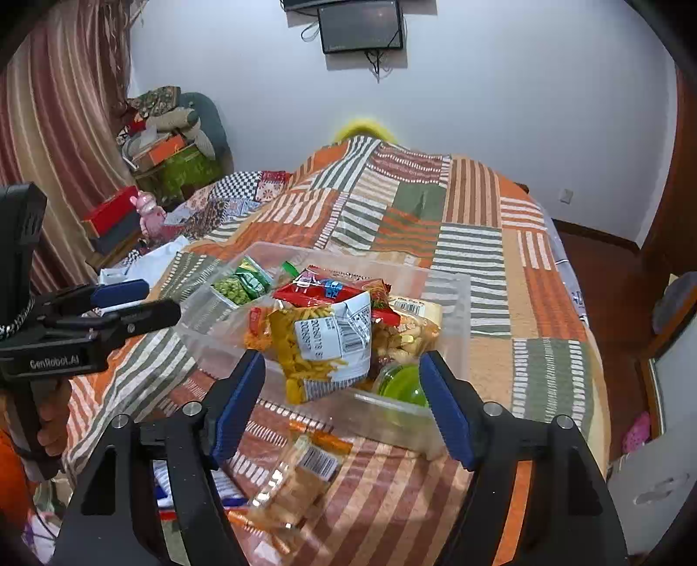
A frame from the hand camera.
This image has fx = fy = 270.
Question: State how much farther from the camera the bin @ (449, 305) is than the yellow pack @ (314, 348). Roughly is fine. Spell it out.
Answer: One hundred twenty-four millimetres

Question: what is distance of the point @ (401, 385) to the camera
Roughly is fine. Spell it out.
Answer: One hundred eighty-six millimetres

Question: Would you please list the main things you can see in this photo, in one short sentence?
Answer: I can see a clear plastic container, several snack packets, a patchwork bedspread, a striped curtain, a pink toy and black gripper parts.

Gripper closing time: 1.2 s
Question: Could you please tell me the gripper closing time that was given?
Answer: The gripper closing time given is 1.2 s.

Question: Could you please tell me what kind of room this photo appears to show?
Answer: A bedroom

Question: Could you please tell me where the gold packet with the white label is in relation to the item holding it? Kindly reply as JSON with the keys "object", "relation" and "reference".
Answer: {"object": "gold packet with the white label", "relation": "in", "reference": "clear plastic container"}

